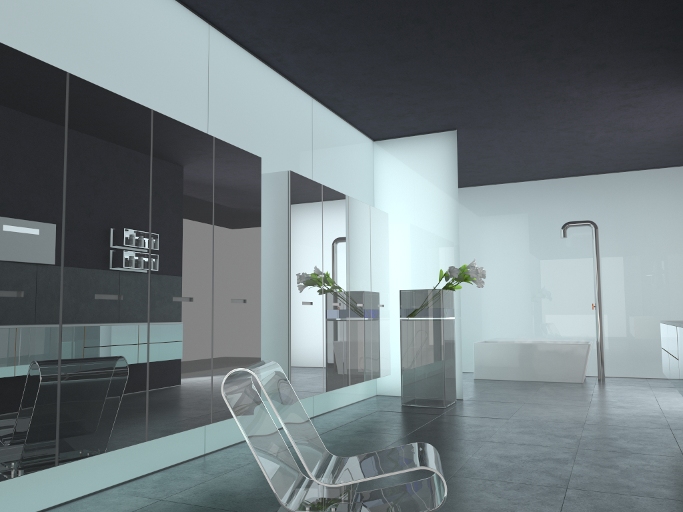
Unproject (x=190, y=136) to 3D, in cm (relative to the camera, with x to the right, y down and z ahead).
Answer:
(-112, -98, 437)

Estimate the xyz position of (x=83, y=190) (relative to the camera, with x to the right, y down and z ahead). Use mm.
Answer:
(-1510, -459, 3456)

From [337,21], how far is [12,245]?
3486 mm

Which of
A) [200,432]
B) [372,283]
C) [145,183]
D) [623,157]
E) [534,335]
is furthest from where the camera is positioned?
[534,335]

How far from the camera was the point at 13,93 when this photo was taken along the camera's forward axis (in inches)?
121

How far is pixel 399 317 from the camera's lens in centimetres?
771

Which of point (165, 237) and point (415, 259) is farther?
point (415, 259)

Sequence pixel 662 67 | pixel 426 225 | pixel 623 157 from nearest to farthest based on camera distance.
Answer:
pixel 662 67 < pixel 426 225 < pixel 623 157

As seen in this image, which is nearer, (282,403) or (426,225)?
(282,403)

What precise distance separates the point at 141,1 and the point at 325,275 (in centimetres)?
309

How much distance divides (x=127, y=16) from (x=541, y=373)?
27.9 ft

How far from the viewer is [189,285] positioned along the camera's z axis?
4.29 m

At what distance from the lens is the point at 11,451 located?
2984mm

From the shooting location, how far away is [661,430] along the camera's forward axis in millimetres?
5887

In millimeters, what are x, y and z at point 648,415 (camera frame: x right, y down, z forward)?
(3498, 1672, 6734)

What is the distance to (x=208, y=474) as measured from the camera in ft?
14.4

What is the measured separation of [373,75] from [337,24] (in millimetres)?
1219

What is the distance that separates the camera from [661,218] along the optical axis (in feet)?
34.9

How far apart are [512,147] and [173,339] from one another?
6.89m

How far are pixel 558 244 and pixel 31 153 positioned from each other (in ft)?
32.9

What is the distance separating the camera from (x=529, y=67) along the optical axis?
6307 mm

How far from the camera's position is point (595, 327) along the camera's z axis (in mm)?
10292

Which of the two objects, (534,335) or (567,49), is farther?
(534,335)
